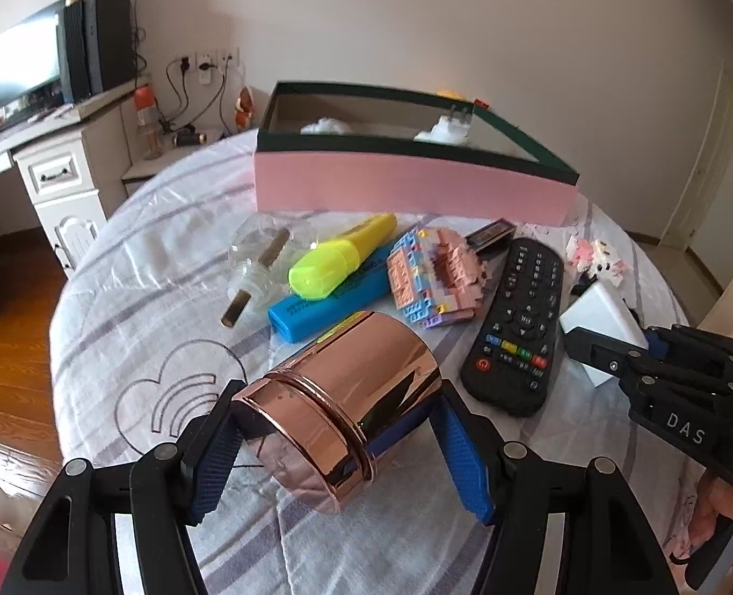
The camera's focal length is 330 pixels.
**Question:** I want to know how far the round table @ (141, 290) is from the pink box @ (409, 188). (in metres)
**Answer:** In the real scene, the round table @ (141, 290) and the pink box @ (409, 188) are separated by 0.189 m, point to point.

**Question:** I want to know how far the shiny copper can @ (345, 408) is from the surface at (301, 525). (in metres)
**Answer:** In the real scene, the shiny copper can @ (345, 408) and the surface at (301, 525) are separated by 0.054 m, point to point.

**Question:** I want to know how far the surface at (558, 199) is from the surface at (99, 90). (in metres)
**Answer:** In the real scene, the surface at (558, 199) and the surface at (99, 90) are separated by 1.170 m, point to point.

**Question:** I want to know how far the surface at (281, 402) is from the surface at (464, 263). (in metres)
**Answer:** In the real scene, the surface at (281, 402) and the surface at (464, 263) are separated by 0.118 m, point to point.

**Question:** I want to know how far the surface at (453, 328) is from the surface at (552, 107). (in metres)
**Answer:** In the real scene, the surface at (453, 328) and the surface at (552, 107) are separated by 1.715 m, point to point.

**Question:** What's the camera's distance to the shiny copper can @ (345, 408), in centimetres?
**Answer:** The camera is separated from the shiny copper can @ (345, 408) by 7.7 cm.

